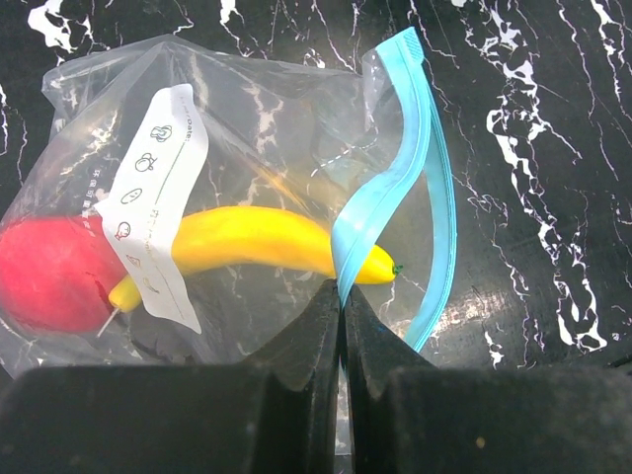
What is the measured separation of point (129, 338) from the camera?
29.3 centimetres

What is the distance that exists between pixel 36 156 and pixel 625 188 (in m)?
0.465

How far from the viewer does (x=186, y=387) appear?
0.033 meters

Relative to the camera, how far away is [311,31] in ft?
1.104

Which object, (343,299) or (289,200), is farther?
(289,200)

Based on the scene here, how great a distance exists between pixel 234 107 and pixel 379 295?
0.589 ft

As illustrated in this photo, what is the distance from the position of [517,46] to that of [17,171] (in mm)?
399

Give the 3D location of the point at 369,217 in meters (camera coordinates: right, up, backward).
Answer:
(0.017, 0.006, -0.129)

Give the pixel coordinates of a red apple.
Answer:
[41, 276]

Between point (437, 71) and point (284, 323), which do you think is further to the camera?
point (437, 71)

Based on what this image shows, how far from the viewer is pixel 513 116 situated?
0.345m

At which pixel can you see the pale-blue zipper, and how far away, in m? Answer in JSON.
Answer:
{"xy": [387, 188], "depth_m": 0.136}

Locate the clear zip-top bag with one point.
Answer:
(233,128)

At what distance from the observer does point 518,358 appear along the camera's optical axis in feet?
1.073

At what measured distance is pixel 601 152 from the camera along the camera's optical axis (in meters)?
0.350

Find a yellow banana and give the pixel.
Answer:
[244,243]

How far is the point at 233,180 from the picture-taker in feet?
1.052

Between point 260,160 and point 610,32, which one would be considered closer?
point 260,160

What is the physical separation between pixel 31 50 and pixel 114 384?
1.206 feet

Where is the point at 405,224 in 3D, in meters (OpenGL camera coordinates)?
(0.070, 0.010, -0.329)

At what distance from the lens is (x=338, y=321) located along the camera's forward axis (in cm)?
11.9
